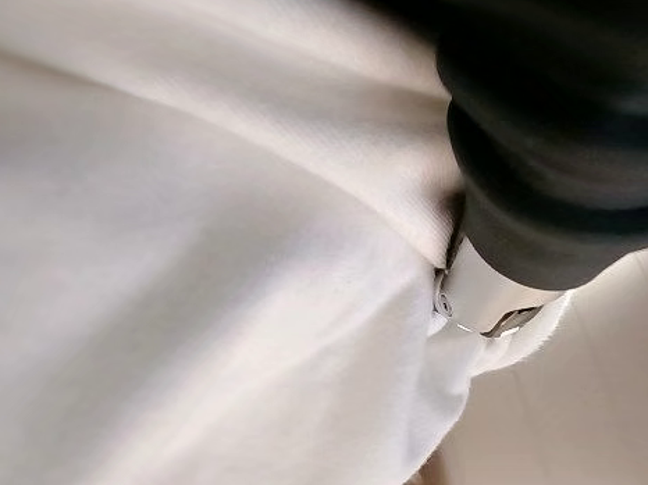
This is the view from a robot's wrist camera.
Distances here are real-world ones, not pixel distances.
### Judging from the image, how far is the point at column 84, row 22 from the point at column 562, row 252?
9.9 cm

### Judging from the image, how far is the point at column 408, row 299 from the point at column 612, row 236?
4.1 cm

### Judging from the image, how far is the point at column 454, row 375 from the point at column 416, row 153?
6.5 cm

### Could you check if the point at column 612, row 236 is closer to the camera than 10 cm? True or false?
true

